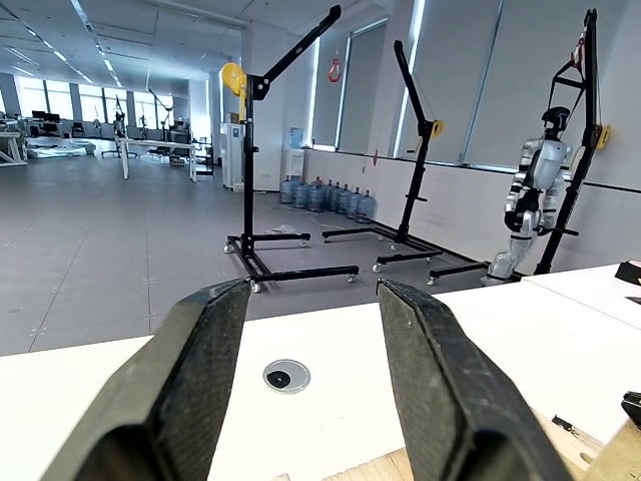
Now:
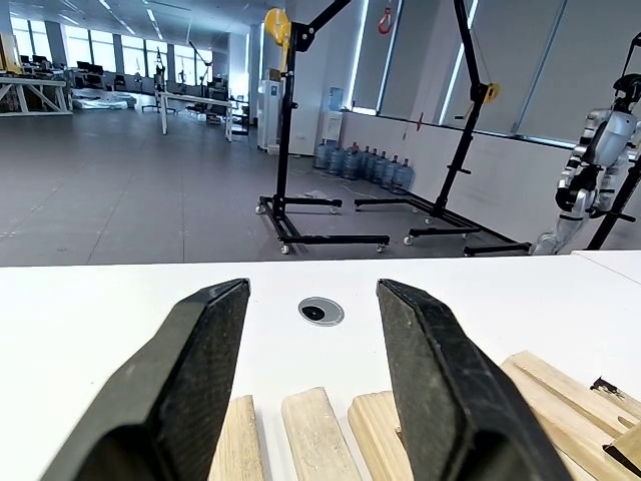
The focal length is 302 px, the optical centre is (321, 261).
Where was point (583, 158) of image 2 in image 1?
[524, 183]
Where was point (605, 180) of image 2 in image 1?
[546, 201]
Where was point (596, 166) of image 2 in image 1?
[536, 190]
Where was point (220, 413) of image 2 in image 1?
on the gripper
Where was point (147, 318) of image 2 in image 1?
hidden
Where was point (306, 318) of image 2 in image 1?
[272, 386]
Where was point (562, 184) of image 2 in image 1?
[508, 208]
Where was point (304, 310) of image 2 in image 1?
[270, 376]
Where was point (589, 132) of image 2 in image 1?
[526, 160]
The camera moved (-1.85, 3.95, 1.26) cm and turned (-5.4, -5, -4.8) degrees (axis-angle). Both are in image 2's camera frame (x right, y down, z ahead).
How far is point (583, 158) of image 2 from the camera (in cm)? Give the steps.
In image 1: (524, 183)
Lens distortion: small
Without the rotation = (524, 183) rotated by (5.4, 5, 4.8) degrees = (579, 166)
Shift in y = 166 - 158 = 8 px, too small to triangulate
Estimated depth ≈ 150.1 cm
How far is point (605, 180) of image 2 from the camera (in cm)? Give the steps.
In image 1: (546, 201)
Lens distortion: small
Without the rotation = (546, 201) rotated by (5.4, 5, 4.8) degrees = (602, 187)
Shift in y = 187 - 180 = 7 px, too small to triangulate
Estimated depth ≈ 153.1 cm
